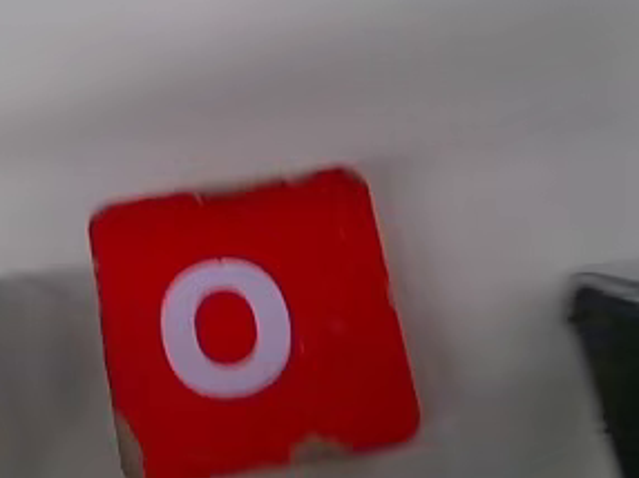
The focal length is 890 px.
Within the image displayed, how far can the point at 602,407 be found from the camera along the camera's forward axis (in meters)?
0.091

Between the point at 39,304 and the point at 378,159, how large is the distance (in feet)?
0.146

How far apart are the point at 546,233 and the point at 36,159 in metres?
0.062

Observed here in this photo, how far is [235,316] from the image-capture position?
0.093m

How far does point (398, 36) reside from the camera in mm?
115

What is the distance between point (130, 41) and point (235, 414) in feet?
0.163

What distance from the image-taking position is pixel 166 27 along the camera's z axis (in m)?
0.111

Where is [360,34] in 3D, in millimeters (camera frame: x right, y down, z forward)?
(5, -26, 114)

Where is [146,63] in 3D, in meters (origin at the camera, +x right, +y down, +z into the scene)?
(-0.022, -0.022, 0.109)

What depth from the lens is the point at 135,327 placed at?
0.091 m

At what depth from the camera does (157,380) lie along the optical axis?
90 millimetres

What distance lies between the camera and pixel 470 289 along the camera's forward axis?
0.107m

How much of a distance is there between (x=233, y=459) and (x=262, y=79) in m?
0.048

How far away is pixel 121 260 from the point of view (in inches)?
3.64

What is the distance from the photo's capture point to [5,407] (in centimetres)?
9.6

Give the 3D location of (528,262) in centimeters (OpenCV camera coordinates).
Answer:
(2.5, 0.3, 10.9)

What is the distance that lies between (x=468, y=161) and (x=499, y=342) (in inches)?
0.88

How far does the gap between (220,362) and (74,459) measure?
2.1cm
